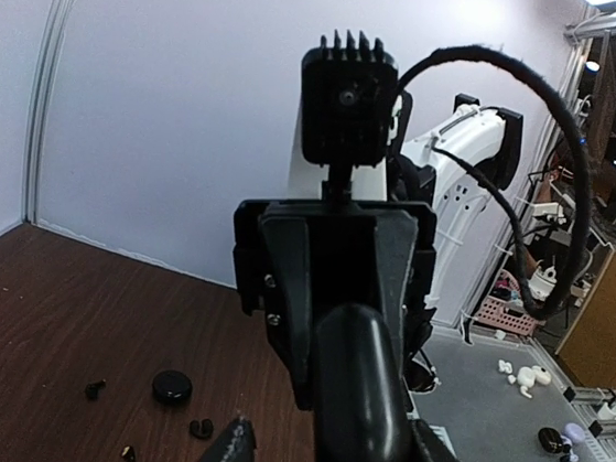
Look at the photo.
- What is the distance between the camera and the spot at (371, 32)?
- 59.7 centimetres.
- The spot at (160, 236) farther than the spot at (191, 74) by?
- 9.9 centimetres.
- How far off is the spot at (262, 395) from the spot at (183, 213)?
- 39.7 centimetres.
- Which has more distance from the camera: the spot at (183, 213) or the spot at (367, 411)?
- The spot at (183, 213).
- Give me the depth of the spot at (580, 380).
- 220.2 centimetres.
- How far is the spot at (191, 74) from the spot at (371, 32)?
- 33.5 centimetres.
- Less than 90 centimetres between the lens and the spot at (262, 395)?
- Yes.
